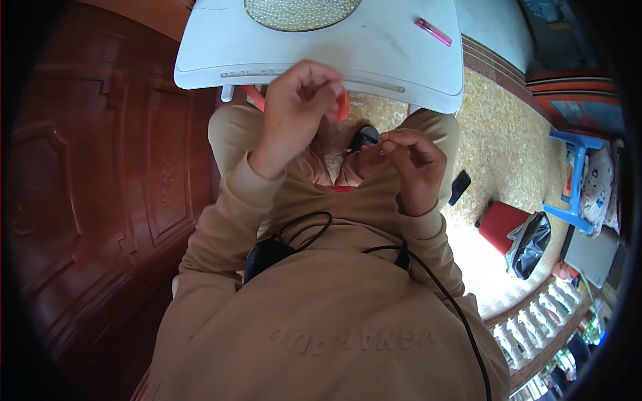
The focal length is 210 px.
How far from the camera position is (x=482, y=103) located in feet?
2.345

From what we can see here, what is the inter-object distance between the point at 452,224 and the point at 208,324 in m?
1.068

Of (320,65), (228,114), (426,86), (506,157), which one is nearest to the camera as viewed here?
(320,65)

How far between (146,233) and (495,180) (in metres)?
1.538

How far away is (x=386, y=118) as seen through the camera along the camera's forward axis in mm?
769

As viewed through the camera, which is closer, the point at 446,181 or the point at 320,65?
the point at 320,65

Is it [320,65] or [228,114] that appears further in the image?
[228,114]

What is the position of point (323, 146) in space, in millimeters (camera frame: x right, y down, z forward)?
(14, -200, 812)

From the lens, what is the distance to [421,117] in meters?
0.399

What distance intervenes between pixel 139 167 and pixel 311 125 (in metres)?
0.536

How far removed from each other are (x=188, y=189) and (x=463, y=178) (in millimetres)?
1223

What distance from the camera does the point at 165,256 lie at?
0.529 meters

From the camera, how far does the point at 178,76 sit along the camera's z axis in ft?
0.984

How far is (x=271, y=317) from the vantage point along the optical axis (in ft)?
0.630

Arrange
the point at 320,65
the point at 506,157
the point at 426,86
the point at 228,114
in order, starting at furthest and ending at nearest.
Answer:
the point at 506,157 > the point at 228,114 > the point at 426,86 > the point at 320,65

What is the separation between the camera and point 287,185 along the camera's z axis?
431 millimetres

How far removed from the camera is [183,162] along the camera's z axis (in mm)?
613

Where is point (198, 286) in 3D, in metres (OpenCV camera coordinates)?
(-0.155, 0.116, 0.211)

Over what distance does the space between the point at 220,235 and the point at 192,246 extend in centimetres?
6.1

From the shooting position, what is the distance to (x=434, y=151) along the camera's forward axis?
217 millimetres

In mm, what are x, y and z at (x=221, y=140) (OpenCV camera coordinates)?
(-212, -119, 393)

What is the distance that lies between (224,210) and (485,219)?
1.146m

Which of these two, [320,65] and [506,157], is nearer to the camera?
[320,65]
